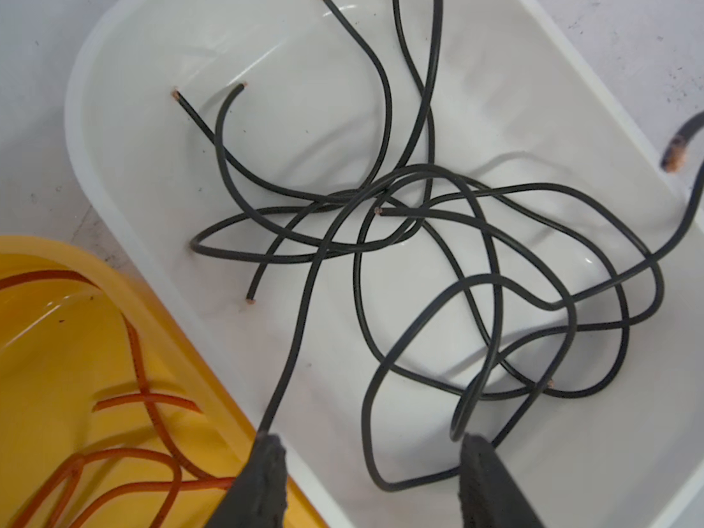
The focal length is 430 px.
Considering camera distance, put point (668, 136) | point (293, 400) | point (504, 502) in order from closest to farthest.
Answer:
point (504, 502), point (293, 400), point (668, 136)

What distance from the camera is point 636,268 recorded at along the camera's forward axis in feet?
0.56

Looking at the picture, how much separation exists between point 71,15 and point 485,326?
0.24 meters

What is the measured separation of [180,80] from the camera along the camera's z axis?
0.18 metres

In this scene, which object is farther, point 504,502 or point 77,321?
point 77,321

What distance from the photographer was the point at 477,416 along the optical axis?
0.675ft

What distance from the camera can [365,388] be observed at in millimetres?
203

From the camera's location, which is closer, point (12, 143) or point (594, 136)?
point (594, 136)

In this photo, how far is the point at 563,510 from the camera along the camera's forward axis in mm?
175

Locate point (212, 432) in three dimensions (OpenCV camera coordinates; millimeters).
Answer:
(-60, 67, 200)

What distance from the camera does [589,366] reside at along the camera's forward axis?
8.12 inches

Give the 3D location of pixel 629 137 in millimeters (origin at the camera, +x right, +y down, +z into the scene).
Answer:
(102, -44, 148)

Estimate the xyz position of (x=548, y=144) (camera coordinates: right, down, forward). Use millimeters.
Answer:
(88, -50, 183)

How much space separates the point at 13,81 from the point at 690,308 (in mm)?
312

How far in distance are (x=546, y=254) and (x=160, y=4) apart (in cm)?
19.3

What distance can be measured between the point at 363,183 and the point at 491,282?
74mm

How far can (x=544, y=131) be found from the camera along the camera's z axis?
0.594ft

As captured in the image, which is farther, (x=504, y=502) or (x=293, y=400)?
(x=293, y=400)

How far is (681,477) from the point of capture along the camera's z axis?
149 mm

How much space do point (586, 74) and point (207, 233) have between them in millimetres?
165

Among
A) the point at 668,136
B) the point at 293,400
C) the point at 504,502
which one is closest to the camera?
the point at 504,502

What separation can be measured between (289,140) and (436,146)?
7.2cm

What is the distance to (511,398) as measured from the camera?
0.679 feet
